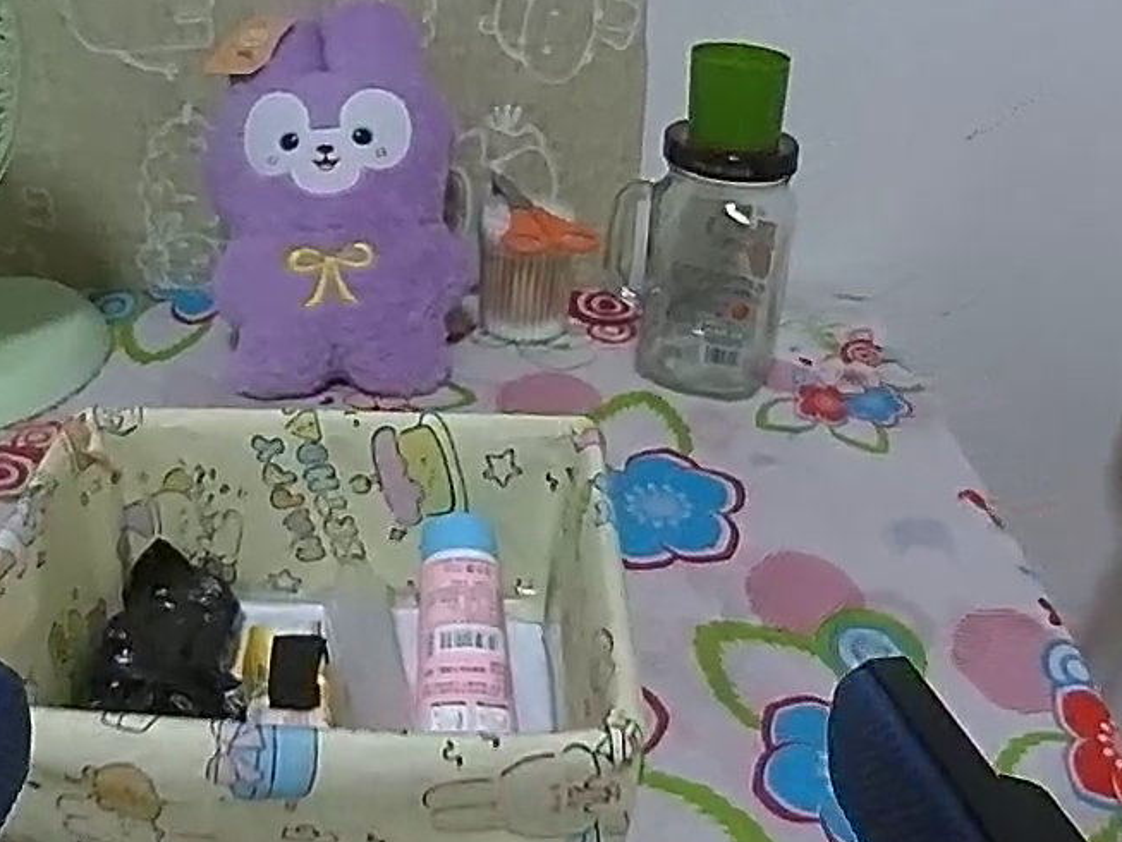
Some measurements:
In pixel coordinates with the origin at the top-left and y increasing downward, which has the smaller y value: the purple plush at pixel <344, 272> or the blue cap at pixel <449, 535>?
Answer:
The purple plush.
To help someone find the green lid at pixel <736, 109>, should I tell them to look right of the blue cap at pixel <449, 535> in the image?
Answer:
Yes.
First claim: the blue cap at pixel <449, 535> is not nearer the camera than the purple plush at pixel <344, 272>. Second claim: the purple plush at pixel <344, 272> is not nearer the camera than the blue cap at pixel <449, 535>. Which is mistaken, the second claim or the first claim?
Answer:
The first claim.
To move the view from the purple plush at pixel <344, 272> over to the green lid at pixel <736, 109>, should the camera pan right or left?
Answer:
Right.
